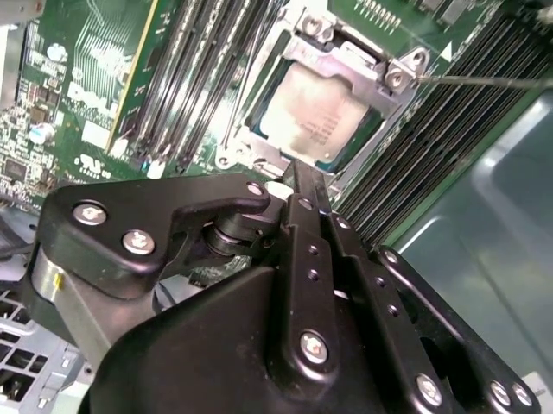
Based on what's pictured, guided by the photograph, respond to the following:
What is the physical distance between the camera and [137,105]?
0.532 feet

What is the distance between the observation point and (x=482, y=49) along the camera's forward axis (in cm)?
15.5

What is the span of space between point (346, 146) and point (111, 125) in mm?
125

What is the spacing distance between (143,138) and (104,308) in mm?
125

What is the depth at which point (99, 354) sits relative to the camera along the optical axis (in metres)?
0.07

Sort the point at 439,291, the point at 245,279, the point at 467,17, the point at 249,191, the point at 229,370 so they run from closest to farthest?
the point at 229,370 < the point at 245,279 < the point at 249,191 < the point at 467,17 < the point at 439,291

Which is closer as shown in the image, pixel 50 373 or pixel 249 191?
pixel 249 191

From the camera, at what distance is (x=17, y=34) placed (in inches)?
6.09

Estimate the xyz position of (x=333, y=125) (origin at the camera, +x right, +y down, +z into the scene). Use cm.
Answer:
(2.9, -3.9, 17.0)

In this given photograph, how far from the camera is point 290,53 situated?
0.15m

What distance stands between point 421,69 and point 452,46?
0.053ft

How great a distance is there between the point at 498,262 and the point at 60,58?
224 millimetres

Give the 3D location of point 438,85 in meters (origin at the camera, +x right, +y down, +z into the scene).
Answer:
(0.079, -0.058, 0.165)

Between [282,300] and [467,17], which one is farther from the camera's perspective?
[467,17]

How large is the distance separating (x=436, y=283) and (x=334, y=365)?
135 millimetres

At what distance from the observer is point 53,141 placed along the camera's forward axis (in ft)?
0.61

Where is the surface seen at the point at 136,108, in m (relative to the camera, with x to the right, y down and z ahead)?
(-0.066, -0.046, 0.162)

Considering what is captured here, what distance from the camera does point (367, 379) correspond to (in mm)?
73

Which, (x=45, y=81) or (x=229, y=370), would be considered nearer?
(x=229, y=370)

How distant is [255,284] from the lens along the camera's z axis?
8.4 cm

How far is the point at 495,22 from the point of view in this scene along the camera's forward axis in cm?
14.9

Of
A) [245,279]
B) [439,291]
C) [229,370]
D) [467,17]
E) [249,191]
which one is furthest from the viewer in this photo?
[439,291]
